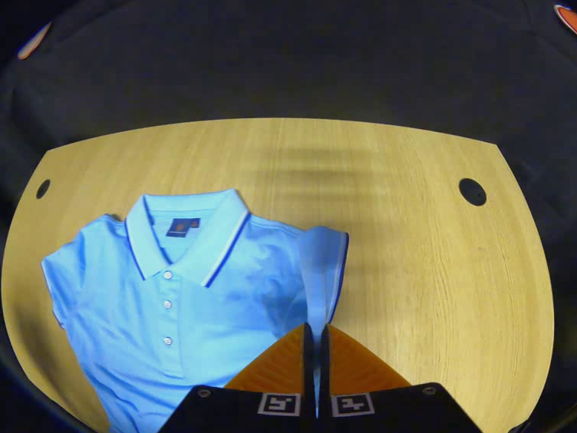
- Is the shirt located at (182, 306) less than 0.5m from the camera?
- yep
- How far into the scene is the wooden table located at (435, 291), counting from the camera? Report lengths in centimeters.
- 22cm
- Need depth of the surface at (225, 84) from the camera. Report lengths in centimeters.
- 31cm
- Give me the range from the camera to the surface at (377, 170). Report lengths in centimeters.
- 32cm
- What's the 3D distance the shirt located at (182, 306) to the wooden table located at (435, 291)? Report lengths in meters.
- 0.27m
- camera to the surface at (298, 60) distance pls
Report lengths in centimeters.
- 26cm
